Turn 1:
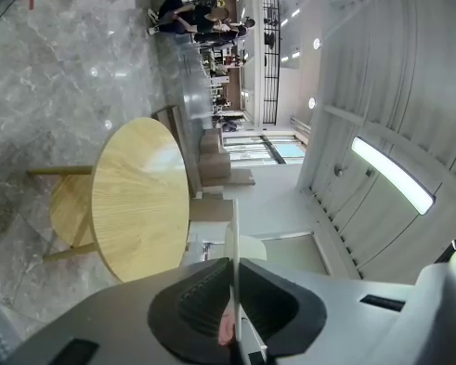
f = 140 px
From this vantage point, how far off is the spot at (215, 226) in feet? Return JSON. {"answer_ft": 8.1}
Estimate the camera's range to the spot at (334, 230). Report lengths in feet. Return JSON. {"answer_ft": 6.6}
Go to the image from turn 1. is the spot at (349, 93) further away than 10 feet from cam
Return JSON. {"answer": false}
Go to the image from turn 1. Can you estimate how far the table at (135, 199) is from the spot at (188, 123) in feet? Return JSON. {"answer_ft": 7.4}
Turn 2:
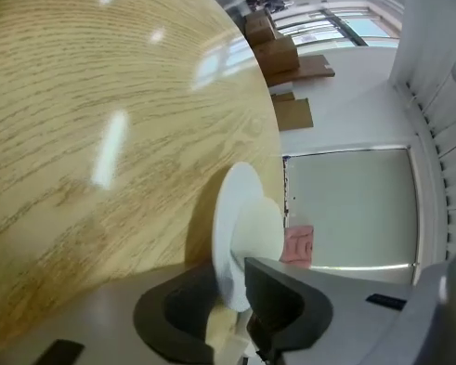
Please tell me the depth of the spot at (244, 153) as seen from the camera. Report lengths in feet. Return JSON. {"answer_ft": 0.5}
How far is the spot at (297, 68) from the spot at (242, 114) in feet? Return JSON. {"answer_ft": 8.7}
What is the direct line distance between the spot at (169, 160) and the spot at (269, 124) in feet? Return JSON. {"answer_ft": 0.9}
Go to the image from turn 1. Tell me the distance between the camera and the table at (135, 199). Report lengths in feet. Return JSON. {"answer_ft": 1.1}
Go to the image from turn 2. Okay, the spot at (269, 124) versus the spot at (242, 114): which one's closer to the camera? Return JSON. {"answer": "spot at (242, 114)"}
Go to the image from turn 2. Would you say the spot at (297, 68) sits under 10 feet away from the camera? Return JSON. {"answer": true}
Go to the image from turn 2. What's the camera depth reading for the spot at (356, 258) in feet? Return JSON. {"answer_ft": 4.1}
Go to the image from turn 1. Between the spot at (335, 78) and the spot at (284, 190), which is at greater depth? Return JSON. {"answer": "spot at (284, 190)"}
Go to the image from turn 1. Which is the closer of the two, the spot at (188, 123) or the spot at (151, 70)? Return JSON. {"answer": "spot at (151, 70)"}
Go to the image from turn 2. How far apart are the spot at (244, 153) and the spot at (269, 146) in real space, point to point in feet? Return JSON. {"answer_ft": 0.4}
